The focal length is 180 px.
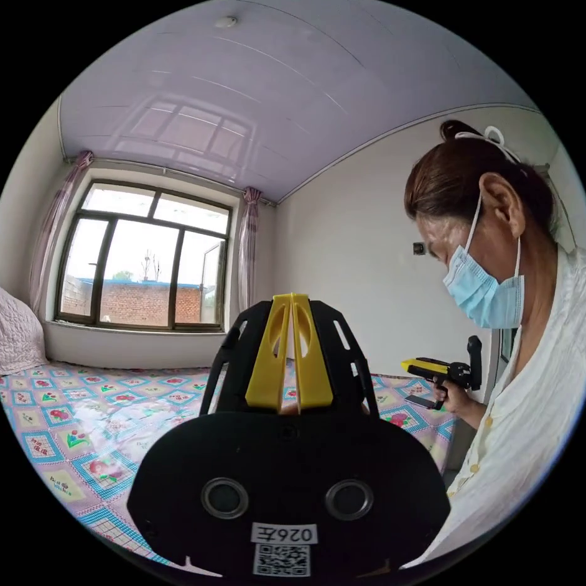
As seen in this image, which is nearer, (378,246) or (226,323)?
(378,246)

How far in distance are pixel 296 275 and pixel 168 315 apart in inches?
69.86

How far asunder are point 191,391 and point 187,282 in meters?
1.463

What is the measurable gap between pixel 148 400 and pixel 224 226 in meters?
2.599

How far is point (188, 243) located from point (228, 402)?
8.941 ft

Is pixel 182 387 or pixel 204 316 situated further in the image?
pixel 204 316

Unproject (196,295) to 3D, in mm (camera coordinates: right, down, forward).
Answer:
(-1344, 30, 2229)

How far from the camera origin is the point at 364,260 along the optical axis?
167.5 cm

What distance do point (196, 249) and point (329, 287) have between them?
1933 millimetres

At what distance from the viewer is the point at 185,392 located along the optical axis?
119.9 centimetres

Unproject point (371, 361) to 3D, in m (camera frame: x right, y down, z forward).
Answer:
(0.766, 0.655, 1.526)

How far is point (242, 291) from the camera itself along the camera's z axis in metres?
2.295

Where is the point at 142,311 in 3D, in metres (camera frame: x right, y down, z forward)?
(-1.853, 0.206, 1.675)

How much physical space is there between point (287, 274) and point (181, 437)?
2.497 meters

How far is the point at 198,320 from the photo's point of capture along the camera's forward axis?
2207 millimetres

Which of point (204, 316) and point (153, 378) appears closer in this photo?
point (153, 378)

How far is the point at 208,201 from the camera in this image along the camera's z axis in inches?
97.36

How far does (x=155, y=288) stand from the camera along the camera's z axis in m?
1.828

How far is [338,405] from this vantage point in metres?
0.060

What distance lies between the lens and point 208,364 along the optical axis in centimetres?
199.8

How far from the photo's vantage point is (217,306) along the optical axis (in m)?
2.422
